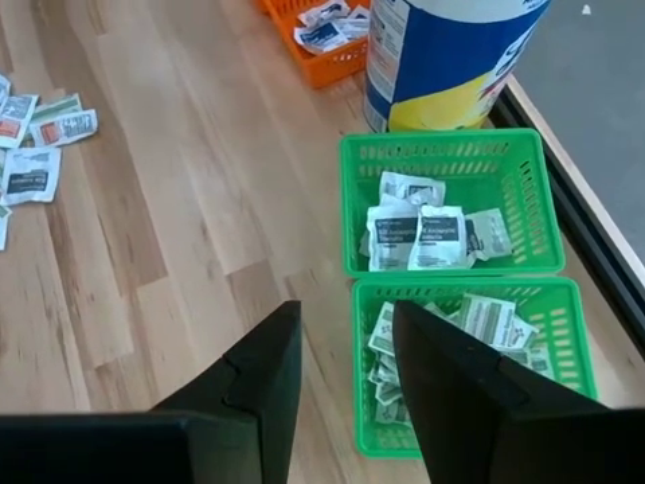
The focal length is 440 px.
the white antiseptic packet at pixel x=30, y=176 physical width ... 5.2 cm
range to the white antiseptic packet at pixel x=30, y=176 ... 39.7 cm
